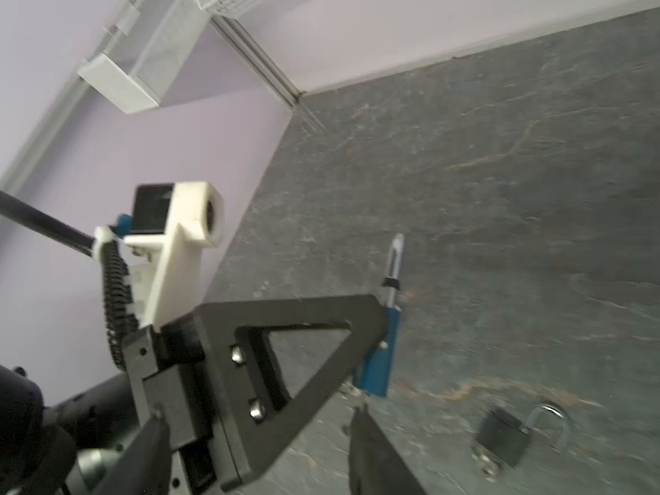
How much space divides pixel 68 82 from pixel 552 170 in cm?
69.4

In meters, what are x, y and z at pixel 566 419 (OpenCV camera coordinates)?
(0.183, 0.127, 0.357)

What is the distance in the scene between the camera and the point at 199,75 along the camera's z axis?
737 millimetres

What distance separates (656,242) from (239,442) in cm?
38.9

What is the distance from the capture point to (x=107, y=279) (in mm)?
170

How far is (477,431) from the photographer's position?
0.39m

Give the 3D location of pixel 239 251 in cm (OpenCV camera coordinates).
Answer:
(-18.1, 0.6, 73.3)

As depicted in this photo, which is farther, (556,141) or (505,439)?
(556,141)

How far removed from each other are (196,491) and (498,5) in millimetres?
644

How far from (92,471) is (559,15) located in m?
0.66

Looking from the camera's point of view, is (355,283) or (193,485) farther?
(355,283)

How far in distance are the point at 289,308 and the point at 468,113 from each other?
0.48m

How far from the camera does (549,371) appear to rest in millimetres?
379

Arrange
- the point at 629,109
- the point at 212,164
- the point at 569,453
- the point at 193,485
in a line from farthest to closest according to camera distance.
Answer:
the point at 212,164
the point at 629,109
the point at 569,453
the point at 193,485

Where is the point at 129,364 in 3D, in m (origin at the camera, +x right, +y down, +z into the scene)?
(-0.081, 0.044, 0.144)

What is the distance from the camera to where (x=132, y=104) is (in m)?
0.57

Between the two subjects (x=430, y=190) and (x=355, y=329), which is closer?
(x=355, y=329)

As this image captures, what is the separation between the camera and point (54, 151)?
558 mm

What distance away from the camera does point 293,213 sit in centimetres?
68.3

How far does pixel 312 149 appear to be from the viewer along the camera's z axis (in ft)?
2.42

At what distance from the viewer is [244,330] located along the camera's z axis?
0.17 meters

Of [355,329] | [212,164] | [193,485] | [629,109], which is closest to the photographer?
[193,485]

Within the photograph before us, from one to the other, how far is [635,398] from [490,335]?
10.6 cm
